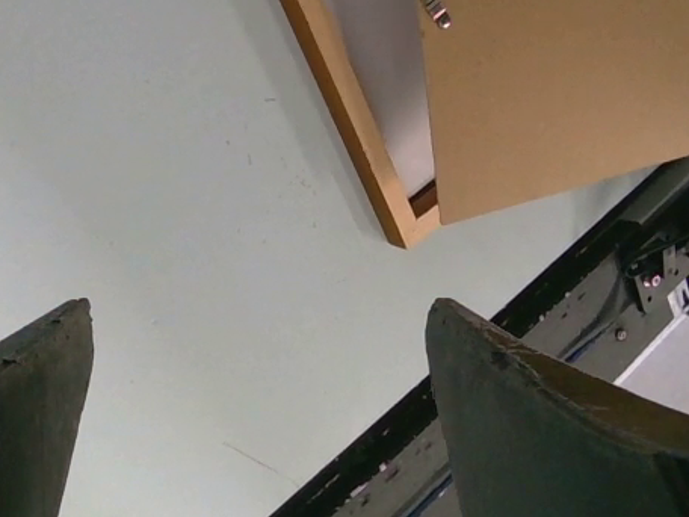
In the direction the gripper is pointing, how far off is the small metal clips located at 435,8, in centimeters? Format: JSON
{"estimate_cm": 22.2}
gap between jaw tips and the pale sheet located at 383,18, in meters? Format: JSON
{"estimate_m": 0.304}
